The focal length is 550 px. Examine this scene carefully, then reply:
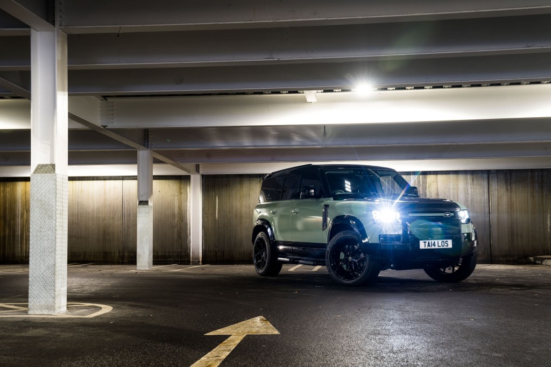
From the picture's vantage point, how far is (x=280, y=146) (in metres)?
16.9

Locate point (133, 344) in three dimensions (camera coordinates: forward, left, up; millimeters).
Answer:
(4949, 1287, -1452)

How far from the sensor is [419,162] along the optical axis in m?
21.8

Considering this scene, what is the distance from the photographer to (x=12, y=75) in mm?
10508

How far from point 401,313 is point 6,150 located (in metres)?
15.1

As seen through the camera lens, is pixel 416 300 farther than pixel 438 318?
Yes

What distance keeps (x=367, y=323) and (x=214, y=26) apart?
4635 millimetres

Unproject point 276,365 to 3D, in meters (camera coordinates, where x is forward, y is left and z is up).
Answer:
(4.14, -0.01, -1.38)

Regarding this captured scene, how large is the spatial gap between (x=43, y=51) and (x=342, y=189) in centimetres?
539

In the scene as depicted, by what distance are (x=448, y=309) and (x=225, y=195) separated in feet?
56.6

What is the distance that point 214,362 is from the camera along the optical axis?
13.8 feet

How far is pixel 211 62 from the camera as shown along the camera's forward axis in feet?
30.3

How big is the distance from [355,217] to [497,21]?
391cm

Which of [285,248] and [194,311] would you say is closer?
[194,311]

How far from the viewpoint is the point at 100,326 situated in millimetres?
5852

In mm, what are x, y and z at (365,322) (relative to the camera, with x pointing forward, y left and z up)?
(5848, -963, -1486)

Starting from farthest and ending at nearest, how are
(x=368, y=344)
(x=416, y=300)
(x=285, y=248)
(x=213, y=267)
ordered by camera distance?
(x=213, y=267), (x=285, y=248), (x=416, y=300), (x=368, y=344)

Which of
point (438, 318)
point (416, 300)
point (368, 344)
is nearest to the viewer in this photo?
point (368, 344)

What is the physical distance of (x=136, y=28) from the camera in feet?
26.4

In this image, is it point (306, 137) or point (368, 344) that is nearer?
point (368, 344)

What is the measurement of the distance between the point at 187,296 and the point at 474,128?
1098cm

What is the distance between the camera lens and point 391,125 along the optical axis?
1611cm

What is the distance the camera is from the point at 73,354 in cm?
457
